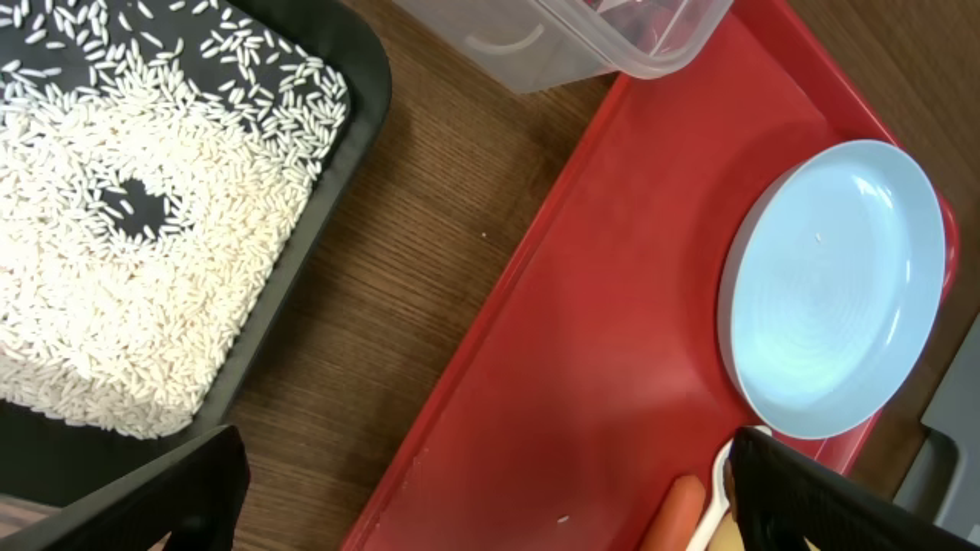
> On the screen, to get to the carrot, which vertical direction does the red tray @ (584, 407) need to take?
down
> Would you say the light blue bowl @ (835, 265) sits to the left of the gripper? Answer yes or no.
no
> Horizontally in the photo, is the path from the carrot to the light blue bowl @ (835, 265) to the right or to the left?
right
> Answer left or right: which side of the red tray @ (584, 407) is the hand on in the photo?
left
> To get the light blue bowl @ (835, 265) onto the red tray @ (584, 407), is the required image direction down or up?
down
